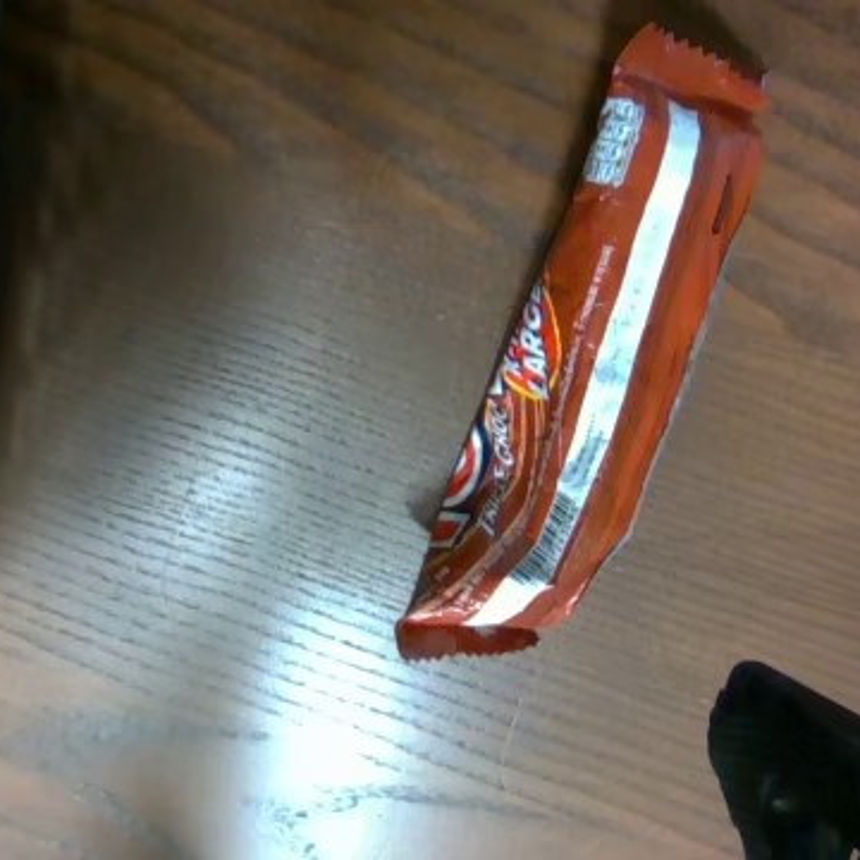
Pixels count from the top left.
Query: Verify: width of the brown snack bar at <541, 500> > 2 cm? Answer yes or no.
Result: yes
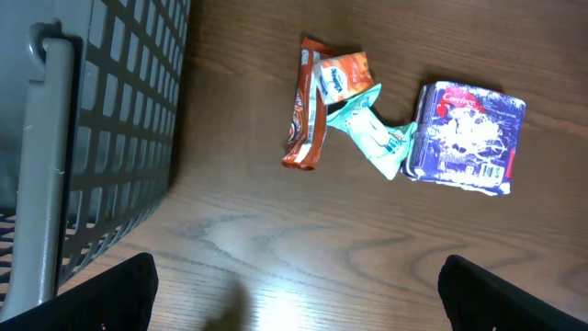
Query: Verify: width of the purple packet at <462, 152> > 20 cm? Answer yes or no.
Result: no
